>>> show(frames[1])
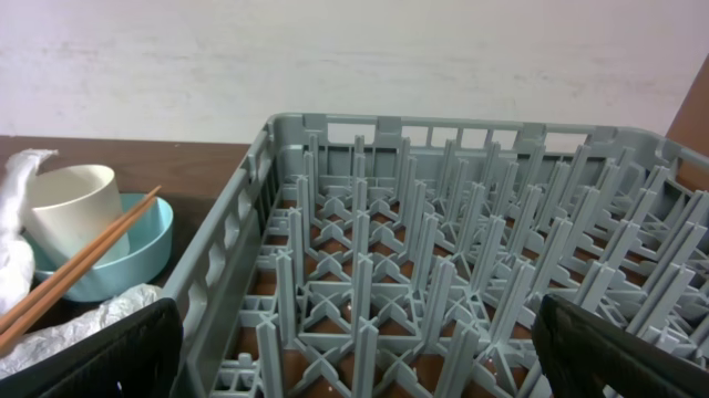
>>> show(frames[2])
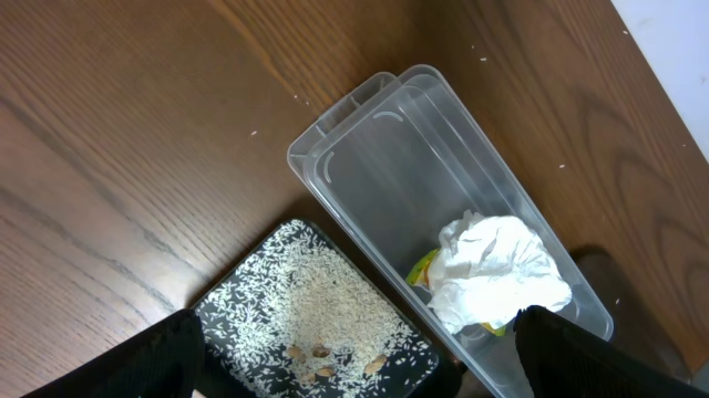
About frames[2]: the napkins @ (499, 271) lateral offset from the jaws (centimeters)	right: 14
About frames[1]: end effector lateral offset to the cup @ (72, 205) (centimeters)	left: 21
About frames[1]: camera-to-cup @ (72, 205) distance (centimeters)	27
